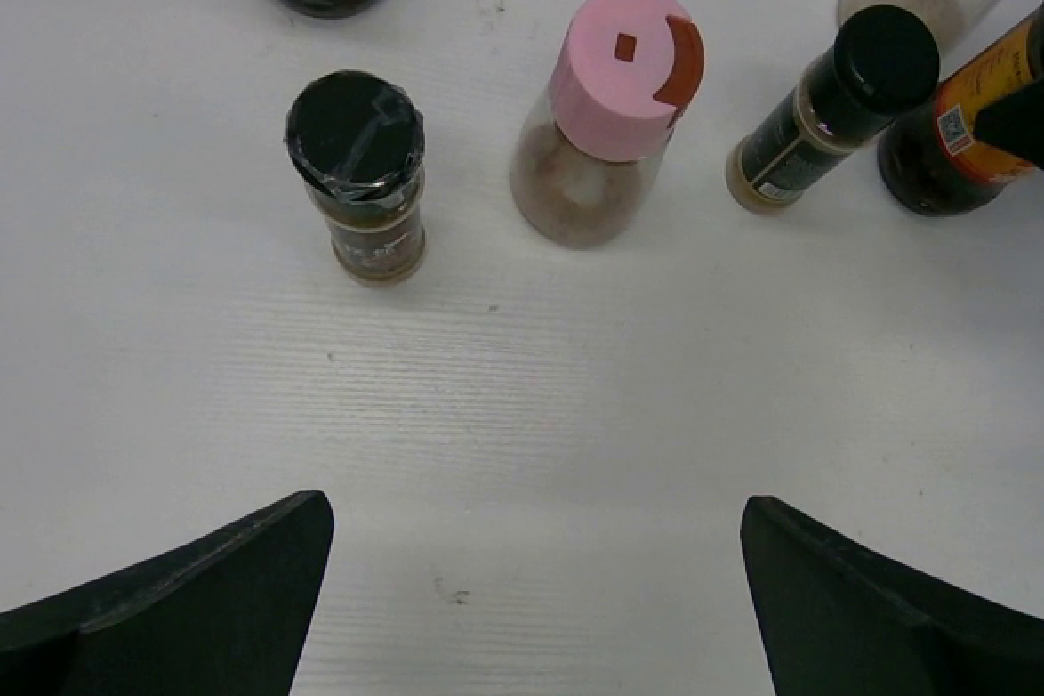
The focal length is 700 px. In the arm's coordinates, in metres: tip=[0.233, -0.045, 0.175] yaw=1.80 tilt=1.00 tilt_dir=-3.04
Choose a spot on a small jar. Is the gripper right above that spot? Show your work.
Small jar: at (353, 130)
Spot straight below the gripper: (479, 502)
Error right in the picture ≈ -0.047 m
Error up in the picture ≈ 0.110 m
Picture right, in the arm's axes = (cos(yaw), sin(yaw)) = (cos(1.80), sin(1.80)) = (-0.227, 0.974)
Picture up, in the arm's axes = (-sin(yaw), cos(yaw)) = (-0.974, -0.227)
Move = error right × picture right + error up × picture up = -0.047 × (-0.227, 0.974) + 0.110 × (-0.974, -0.227) = (-0.096, -0.071) m
New position = tip + move = (0.233, -0.045) + (-0.096, -0.071) = (0.137, -0.116) m
Distance to move = √((-0.096)² + (-0.071)²) = 0.119 m
Lined up (within 0.02 m)? 0.119 ≥ 0.02, so no
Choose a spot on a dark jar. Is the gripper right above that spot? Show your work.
Dark jar: at (938, 171)
Spot straight below the gripper: (479, 502)
Error right in the picture ≈ 0.209 m
Error up in the picture ≈ 0.156 m
Picture right, in the arm's axes = (cos(yaw), sin(yaw)) = (cos(1.80), sin(1.80)) = (-0.227, 0.974)
Picture up, in the arm's axes = (-sin(yaw), cos(yaw)) = (-0.974, -0.227)
Move = error right × picture right + error up × picture up = 0.209 × (-0.227, 0.974) + 0.156 × (-0.974, -0.227) = (-0.199, 0.168) m
New position = tip + move = (0.233, -0.045) + (-0.199, 0.168) = (0.034, 0.123) m
Distance to move = √((-0.199)² + 0.168²) = 0.260 m
Lined up (within 0.02 m)? 0.260 ≥ 0.02, so no
